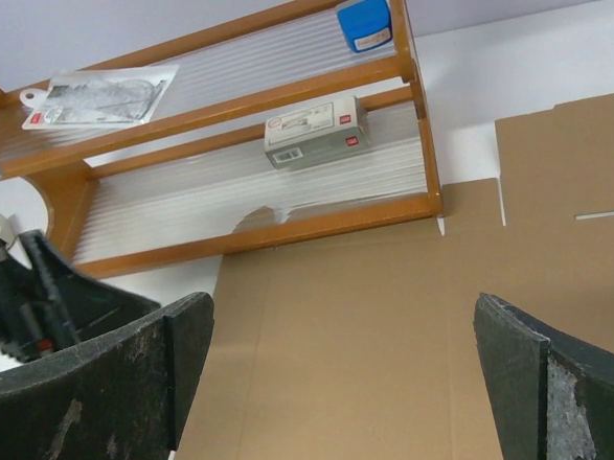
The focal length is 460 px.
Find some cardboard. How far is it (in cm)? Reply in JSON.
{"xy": [340, 413], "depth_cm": 38.4}
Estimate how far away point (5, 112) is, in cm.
51.2
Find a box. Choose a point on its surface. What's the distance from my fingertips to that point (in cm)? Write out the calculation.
Where the fingertips would meet: at (342, 305), depth ≈ 14.9 cm
Box: at (316, 135), depth ≈ 49.6 cm
Forward = object depth - fingertip depth = 49.6 - 14.9 = 34.7 cm
Right of the fingertips ≈ -4.2 cm
Down from the fingertips ≈ -14.3 cm
Total distance = sqrt(forward^2 + right^2 + down^2) = sqrt(34.7^2 + (-4.2)^2 + (-14.3)^2) = 37.8 cm
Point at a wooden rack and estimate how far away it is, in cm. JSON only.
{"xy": [42, 156], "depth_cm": 43.8}
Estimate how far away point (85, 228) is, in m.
0.607
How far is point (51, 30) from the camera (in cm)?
65.7
